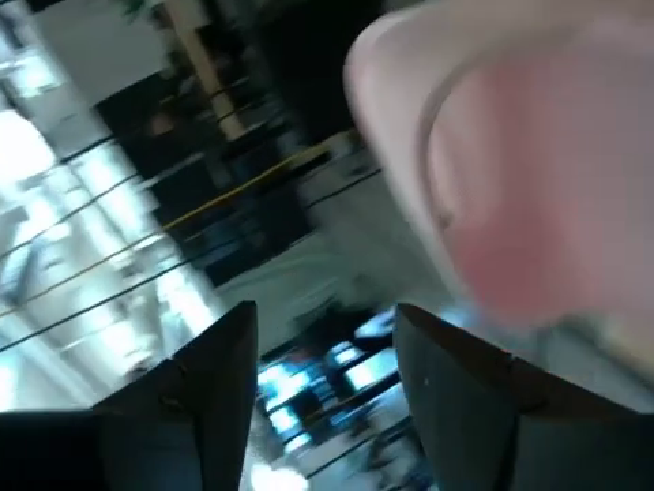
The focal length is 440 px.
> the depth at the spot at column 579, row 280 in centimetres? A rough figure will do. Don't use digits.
Thirteen centimetres.
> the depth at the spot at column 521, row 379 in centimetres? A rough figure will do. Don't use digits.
Seven centimetres.
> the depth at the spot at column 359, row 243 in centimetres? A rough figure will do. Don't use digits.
Three hundred seventy-one centimetres.
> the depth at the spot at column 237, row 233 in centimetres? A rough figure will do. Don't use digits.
Three hundred twenty centimetres.
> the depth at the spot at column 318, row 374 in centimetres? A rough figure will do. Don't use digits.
Three hundred fifty-three centimetres.
